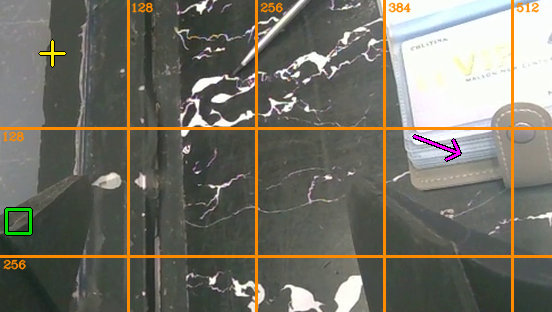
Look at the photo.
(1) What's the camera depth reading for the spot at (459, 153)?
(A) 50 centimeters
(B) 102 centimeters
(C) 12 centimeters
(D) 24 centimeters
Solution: (D) 24 centimeters
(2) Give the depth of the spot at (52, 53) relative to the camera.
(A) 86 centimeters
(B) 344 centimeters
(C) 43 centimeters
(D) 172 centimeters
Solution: (C) 43 centimeters
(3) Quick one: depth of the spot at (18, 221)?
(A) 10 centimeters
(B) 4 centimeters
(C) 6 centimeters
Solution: (A) 10 centimeters
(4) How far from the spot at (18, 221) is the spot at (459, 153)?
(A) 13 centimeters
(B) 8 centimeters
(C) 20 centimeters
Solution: (C) 20 centimeters
